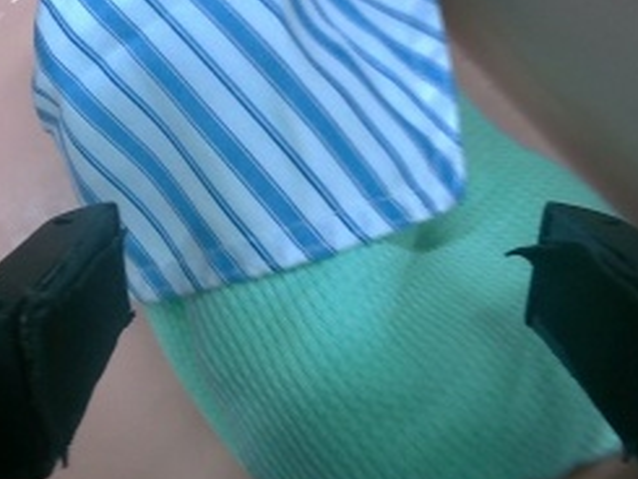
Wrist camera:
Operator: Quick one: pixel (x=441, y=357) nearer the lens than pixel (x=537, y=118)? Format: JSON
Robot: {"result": true}
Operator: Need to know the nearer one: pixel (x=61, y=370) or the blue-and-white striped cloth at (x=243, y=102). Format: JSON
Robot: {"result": "pixel (x=61, y=370)"}
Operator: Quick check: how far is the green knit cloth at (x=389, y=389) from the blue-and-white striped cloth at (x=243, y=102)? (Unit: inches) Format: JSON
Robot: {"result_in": 2.3}
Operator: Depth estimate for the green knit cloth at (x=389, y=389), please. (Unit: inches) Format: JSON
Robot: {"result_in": 4.0}
